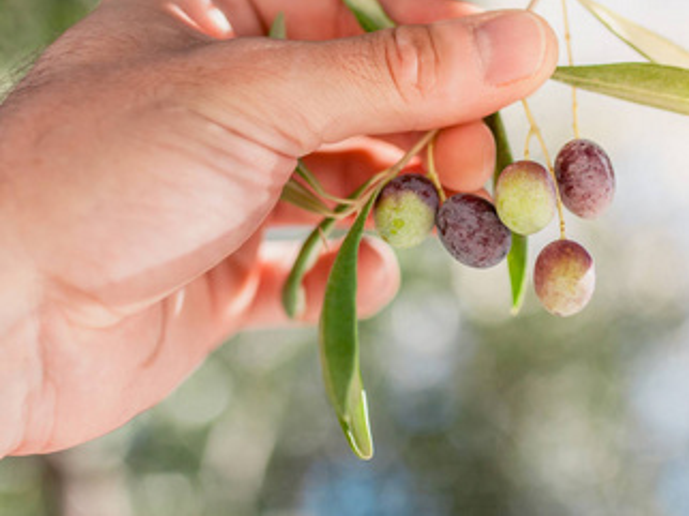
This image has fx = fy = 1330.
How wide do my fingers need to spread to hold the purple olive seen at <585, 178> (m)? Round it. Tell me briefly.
I'd say 0.01 m.

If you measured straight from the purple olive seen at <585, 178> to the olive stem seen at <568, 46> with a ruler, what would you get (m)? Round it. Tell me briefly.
0.03 m

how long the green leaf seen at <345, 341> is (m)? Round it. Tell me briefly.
Looks like 0.05 m.

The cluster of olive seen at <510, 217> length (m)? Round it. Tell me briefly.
About 0.04 m.

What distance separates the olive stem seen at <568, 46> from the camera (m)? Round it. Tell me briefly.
The depth is 0.27 m.

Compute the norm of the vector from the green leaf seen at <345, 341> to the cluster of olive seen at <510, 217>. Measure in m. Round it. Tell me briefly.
The distance is about 0.04 m.

